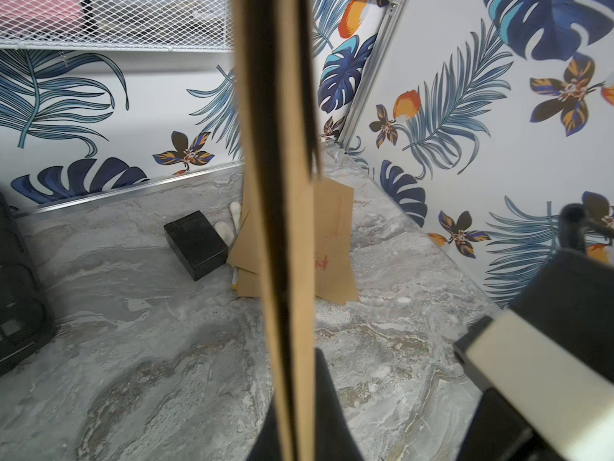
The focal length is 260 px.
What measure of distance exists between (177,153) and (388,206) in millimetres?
551

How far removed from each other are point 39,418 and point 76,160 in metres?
0.369

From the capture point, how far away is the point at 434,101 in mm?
638

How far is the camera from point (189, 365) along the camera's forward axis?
385mm

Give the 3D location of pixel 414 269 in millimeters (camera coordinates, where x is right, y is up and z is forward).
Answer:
(255, -86, 617)

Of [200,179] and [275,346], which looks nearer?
[275,346]

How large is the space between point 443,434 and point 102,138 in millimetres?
741

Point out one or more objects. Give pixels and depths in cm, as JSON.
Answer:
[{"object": "small black box", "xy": [195, 243], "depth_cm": 45.5}]

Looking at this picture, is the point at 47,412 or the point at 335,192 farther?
the point at 335,192

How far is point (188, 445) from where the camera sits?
337 mm

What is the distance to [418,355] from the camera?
0.494 metres

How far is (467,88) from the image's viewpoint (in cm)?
57.5

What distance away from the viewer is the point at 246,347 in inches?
16.58

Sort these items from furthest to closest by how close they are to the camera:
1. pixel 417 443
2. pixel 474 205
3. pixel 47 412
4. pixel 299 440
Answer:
pixel 474 205 > pixel 417 443 > pixel 47 412 > pixel 299 440

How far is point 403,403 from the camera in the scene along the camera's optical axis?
43.8cm

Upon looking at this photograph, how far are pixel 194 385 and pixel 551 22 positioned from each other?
81.4 cm

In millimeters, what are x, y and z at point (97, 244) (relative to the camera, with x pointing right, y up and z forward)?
(-362, -22, 446)

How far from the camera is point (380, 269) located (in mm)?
591
